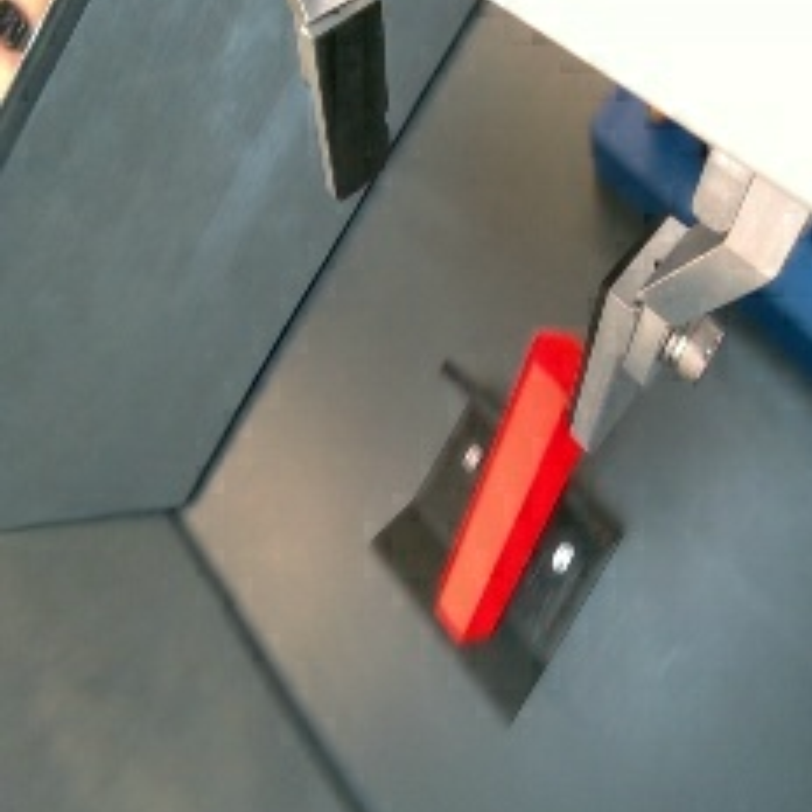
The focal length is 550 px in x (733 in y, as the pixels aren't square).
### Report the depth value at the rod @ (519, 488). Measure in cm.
about 27.3 cm

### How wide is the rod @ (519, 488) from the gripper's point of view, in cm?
about 3.8 cm

